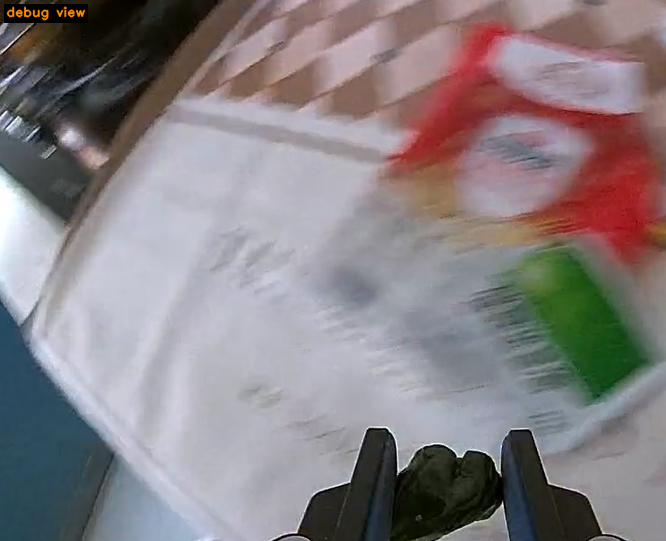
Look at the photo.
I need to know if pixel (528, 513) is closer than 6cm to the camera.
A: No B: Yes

A: No

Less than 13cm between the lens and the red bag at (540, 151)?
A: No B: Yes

A: No

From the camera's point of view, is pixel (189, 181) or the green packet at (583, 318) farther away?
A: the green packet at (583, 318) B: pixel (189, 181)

B: pixel (189, 181)

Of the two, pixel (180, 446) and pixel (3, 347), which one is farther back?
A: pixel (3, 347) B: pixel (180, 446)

A: pixel (3, 347)

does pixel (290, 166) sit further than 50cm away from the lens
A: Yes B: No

B: No

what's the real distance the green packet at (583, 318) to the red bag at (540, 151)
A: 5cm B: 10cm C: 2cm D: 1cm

B: 10cm

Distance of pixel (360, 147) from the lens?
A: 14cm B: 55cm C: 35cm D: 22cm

C: 35cm

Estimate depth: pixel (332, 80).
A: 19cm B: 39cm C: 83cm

B: 39cm

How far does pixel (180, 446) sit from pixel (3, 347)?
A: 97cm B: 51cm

A: 97cm

